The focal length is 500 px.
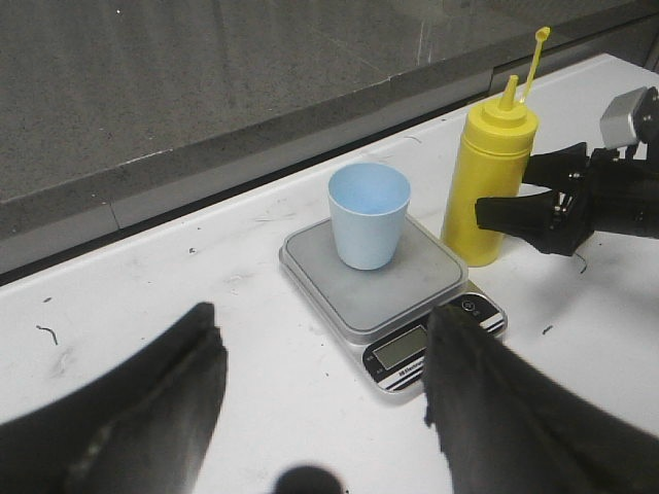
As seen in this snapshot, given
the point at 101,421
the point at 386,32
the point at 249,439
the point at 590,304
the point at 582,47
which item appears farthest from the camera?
the point at 582,47

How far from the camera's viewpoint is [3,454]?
0.199ft

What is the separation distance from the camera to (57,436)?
0.064 metres

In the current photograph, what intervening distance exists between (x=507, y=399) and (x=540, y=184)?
0.456 meters

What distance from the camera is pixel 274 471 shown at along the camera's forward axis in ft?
1.258

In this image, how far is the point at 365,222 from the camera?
425 mm

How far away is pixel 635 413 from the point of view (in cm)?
41.4

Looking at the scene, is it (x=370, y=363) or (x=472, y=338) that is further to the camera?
(x=370, y=363)

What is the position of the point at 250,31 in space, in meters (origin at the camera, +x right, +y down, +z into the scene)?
(-0.120, -0.292, 0.768)

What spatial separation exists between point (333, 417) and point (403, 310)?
109 millimetres

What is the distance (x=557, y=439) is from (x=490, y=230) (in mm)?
453

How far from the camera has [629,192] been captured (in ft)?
1.288

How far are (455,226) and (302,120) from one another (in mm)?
227

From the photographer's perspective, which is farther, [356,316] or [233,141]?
[233,141]

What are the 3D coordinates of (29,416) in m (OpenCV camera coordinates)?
(-0.040, 0.026, 0.068)

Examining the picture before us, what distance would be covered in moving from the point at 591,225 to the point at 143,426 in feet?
1.358

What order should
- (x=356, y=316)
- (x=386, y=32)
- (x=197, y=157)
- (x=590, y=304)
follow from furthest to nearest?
(x=386, y=32)
(x=197, y=157)
(x=590, y=304)
(x=356, y=316)

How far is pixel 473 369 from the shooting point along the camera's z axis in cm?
9.0

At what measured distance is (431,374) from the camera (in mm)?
111

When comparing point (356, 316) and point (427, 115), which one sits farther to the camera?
point (427, 115)

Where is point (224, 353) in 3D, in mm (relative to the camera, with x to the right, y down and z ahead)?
(-23, 29, 112)

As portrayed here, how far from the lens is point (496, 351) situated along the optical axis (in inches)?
3.50
